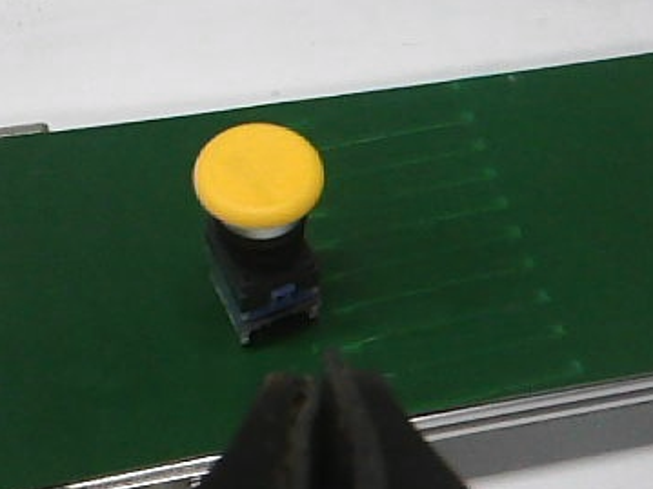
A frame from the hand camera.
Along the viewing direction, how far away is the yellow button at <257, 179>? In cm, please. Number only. 25.1
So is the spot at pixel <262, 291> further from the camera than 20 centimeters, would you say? yes
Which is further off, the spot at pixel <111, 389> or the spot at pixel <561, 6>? spot at pixel <561, 6>
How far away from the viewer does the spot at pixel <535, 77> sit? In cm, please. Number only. 38.8
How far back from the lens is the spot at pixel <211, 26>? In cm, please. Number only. 49.4
